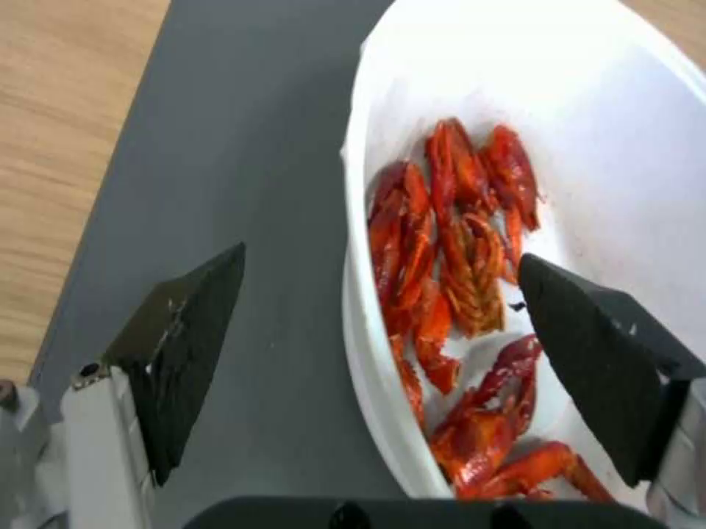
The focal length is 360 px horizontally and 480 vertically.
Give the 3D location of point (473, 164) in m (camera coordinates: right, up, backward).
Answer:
(0.072, 0.045, -0.210)

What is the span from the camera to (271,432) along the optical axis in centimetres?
18.6

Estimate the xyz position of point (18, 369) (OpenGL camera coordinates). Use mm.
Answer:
(-155, -36, -165)

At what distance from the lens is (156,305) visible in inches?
3.54

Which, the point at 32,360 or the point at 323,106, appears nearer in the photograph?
the point at 32,360

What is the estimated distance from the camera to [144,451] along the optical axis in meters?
0.076

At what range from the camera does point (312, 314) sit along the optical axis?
209 millimetres

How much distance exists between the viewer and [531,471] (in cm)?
17.8

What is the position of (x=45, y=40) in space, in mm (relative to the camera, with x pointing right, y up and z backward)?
(-188, 105, -218)

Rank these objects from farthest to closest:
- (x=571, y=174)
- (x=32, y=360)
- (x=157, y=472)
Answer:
1. (x=571, y=174)
2. (x=32, y=360)
3. (x=157, y=472)

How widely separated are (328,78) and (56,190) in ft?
0.573

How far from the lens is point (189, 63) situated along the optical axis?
0.238m

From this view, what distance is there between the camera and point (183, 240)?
202mm

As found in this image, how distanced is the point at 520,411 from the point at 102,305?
21.9 cm

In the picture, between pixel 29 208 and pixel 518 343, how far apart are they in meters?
0.267

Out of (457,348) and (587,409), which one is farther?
(457,348)

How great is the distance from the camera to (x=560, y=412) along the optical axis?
0.687 ft

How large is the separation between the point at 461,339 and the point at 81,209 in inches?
8.52

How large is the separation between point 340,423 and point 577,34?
21.4cm

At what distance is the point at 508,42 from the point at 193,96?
0.644 feet

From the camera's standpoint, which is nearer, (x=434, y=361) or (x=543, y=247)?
(x=434, y=361)

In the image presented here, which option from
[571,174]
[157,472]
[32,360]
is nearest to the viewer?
[157,472]

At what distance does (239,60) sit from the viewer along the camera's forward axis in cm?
24.9
